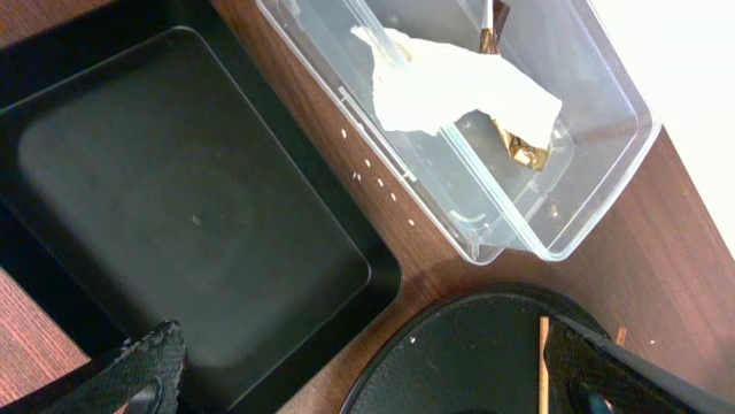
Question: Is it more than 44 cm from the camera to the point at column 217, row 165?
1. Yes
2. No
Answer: 2. No

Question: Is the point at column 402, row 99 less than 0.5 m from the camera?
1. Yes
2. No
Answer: 1. Yes

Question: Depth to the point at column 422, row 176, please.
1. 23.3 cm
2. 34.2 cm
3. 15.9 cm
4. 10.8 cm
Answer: 2. 34.2 cm

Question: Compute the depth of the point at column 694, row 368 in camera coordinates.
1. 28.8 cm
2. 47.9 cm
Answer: 2. 47.9 cm

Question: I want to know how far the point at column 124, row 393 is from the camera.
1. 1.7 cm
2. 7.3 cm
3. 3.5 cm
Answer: 2. 7.3 cm

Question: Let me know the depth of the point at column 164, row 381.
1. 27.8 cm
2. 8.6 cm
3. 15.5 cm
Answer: 2. 8.6 cm

